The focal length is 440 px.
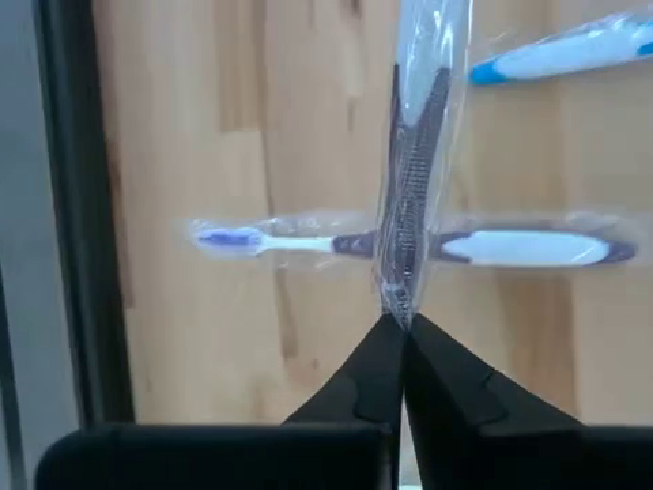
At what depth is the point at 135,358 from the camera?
0.251m

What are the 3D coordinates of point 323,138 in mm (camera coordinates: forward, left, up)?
(203, 1, 49)

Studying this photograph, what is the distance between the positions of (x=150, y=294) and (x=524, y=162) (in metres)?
0.198

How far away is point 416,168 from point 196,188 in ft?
0.529

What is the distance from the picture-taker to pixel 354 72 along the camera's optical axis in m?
0.197

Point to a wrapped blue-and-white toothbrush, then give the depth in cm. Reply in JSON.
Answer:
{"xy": [637, 37], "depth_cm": 15.1}

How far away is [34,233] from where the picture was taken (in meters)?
0.267

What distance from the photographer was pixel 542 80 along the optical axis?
167mm

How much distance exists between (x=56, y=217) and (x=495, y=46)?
23.0cm

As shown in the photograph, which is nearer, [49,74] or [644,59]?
[644,59]

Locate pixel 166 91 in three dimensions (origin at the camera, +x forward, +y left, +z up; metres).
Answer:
(0.235, 0.082, 0.079)

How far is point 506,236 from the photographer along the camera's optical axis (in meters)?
0.174

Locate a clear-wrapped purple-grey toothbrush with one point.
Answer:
(408,177)

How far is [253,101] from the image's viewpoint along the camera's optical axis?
0.710 ft

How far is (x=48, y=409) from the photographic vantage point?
0.888ft

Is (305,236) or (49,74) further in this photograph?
(49,74)

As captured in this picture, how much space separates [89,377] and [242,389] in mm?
87

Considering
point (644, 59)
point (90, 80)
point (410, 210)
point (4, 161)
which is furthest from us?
point (4, 161)

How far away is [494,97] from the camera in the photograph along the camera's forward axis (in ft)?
0.572
